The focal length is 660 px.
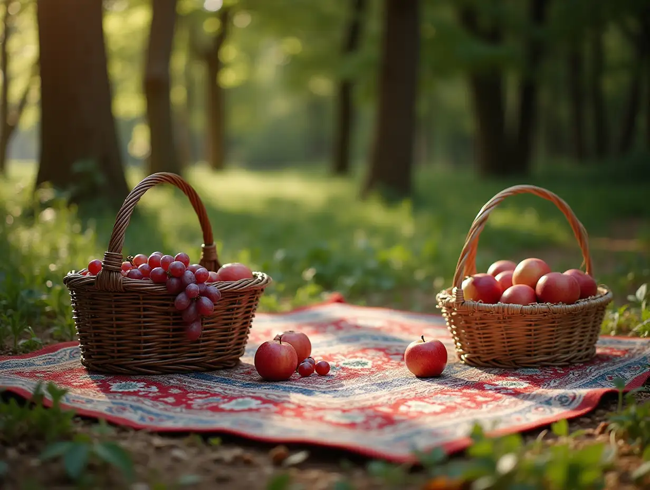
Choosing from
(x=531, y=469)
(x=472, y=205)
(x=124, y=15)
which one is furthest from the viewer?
(x=124, y=15)

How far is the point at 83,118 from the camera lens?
24.3ft

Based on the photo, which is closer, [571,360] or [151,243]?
[571,360]

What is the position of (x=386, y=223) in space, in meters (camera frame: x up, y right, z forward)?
(0.30, 0.87, 9.31)

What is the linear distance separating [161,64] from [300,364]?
29.4ft

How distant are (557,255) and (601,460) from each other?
626 centimetres

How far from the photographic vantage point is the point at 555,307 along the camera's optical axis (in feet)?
11.4

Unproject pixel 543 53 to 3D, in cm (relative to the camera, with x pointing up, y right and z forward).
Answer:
(528, 603, 1817)

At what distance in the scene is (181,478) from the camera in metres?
2.18

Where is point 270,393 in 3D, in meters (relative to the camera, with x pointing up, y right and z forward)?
(-0.70, -0.26, 3.12)

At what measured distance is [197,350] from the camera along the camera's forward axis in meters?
3.47

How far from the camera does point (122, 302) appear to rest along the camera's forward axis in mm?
3244

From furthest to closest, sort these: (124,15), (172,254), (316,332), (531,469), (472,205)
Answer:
1. (124,15)
2. (472,205)
3. (172,254)
4. (316,332)
5. (531,469)

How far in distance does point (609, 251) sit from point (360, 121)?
130ft

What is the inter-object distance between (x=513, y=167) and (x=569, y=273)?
1567 cm

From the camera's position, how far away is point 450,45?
1553 cm

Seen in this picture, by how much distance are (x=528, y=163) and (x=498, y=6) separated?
15.9 ft

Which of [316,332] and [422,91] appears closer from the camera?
[316,332]

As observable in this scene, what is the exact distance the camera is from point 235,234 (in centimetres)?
823

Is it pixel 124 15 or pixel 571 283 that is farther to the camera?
pixel 124 15

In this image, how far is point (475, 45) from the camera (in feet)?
50.2

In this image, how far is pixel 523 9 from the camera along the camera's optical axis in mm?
20016

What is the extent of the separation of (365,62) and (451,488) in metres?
15.1
